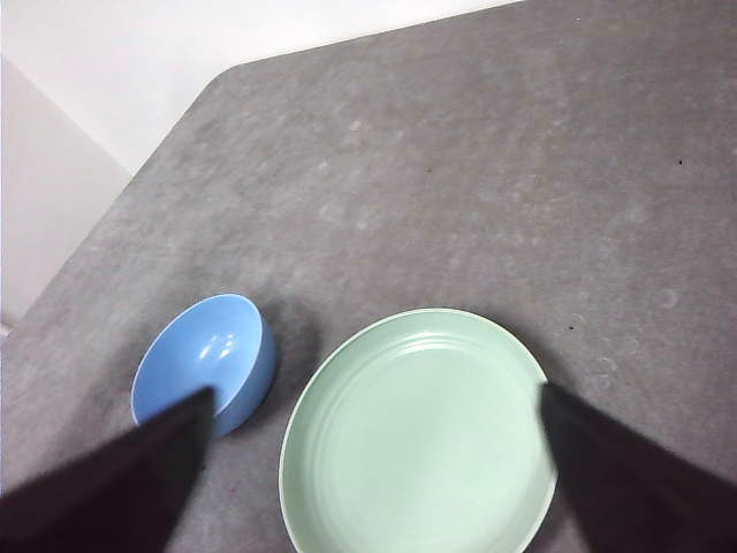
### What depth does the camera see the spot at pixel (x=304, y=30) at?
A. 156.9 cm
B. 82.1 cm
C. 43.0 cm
B

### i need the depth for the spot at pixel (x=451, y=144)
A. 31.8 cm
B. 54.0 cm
B

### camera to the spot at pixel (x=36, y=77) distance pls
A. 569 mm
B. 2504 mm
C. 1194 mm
C

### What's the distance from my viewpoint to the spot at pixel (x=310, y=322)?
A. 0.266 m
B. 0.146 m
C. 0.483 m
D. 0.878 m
C

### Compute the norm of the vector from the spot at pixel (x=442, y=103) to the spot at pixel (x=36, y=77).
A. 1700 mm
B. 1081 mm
B

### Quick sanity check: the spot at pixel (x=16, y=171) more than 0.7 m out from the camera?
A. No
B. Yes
B

